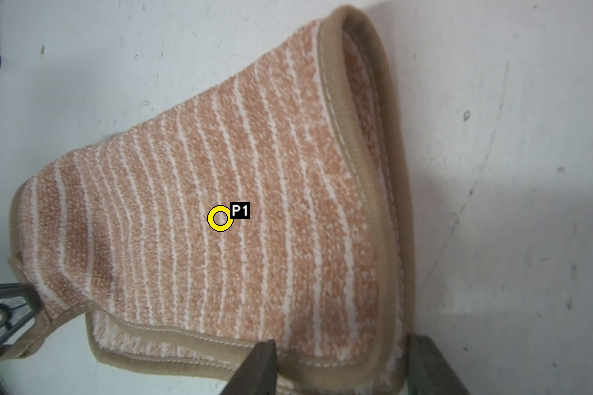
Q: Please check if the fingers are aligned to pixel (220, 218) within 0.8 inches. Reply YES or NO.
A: NO.
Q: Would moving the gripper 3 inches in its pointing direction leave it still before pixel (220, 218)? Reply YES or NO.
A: NO.
